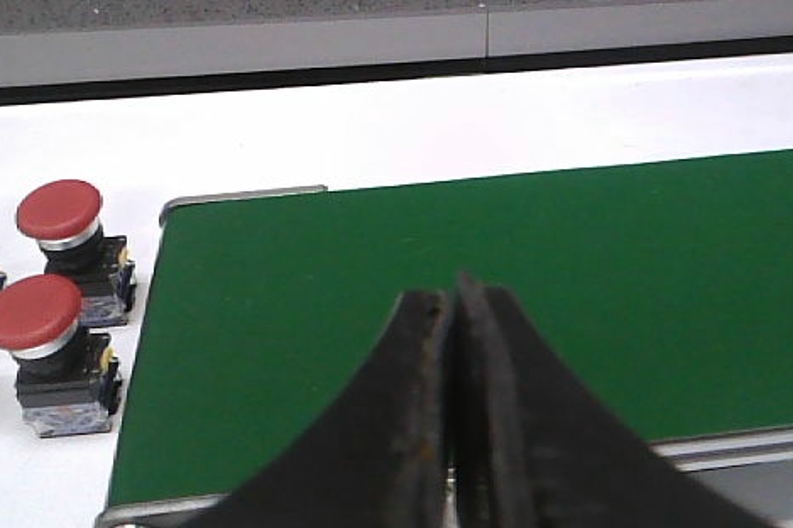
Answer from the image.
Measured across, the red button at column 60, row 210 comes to 4 cm.
